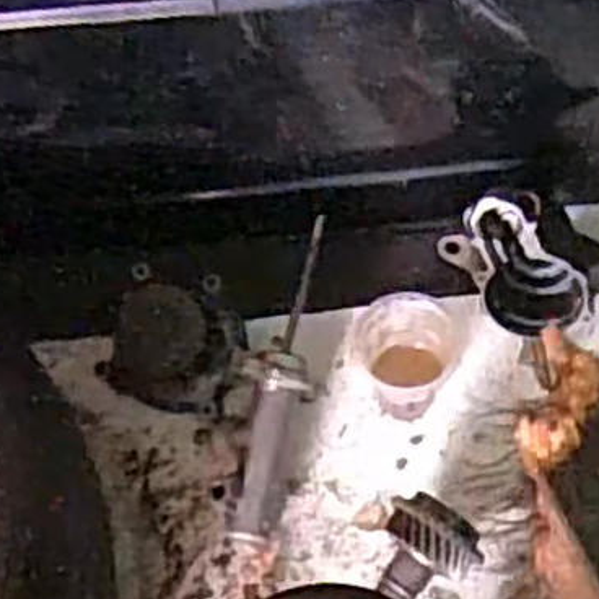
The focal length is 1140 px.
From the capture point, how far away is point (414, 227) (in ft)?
2.860

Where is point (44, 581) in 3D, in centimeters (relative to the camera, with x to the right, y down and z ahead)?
(-13.8, 15.5, 64.3)

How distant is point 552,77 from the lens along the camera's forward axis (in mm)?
808

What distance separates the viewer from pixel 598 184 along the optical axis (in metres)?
0.835

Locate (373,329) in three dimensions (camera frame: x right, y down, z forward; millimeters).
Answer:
(50, 20, 763)

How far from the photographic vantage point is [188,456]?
0.817 m

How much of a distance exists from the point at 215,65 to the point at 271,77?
0.041 metres

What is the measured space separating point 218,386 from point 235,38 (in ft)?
0.784

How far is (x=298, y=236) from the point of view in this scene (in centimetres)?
83.8

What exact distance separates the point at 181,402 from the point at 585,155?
0.344 m

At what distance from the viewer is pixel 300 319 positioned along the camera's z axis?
2.669 ft

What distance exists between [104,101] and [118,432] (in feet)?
0.768

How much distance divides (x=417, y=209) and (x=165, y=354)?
21.7 centimetres

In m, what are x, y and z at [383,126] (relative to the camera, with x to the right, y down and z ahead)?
(0.062, -0.126, 0.834)

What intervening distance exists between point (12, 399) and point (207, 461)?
161 mm

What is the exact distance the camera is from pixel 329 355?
812mm

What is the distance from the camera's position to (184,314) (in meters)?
0.808

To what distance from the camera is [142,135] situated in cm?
77.5
